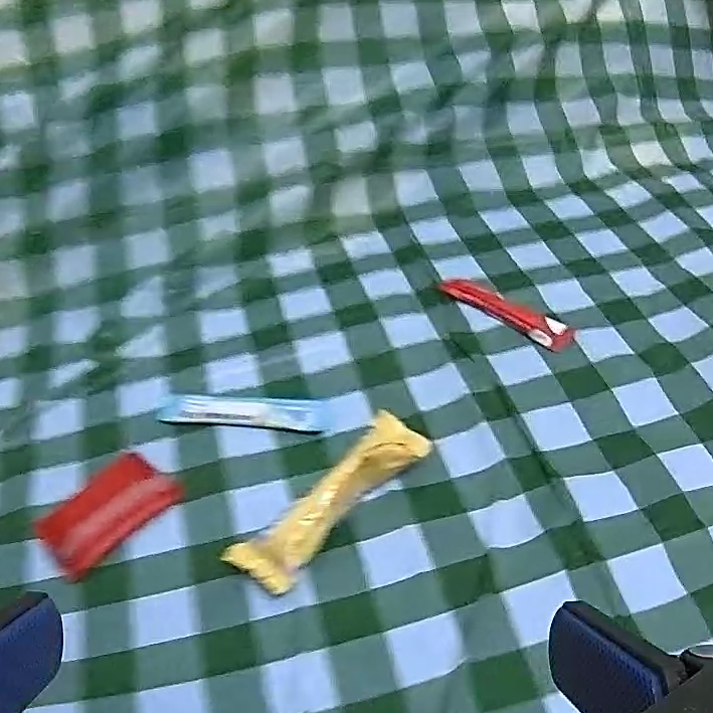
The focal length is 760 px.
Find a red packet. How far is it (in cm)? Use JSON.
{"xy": [109, 515], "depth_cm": 40.4}
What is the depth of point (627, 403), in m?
0.407
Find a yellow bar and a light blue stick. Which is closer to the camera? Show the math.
Yellow bar: at (330, 503), depth ≈ 37.0 cm
Light blue stick: at (241, 412), depth ≈ 45.0 cm
Compare the depths: 37.0 < 45.0
Closer: yellow bar
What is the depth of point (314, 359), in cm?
48.1
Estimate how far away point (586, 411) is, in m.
0.410
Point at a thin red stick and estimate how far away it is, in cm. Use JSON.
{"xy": [506, 314], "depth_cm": 47.7}
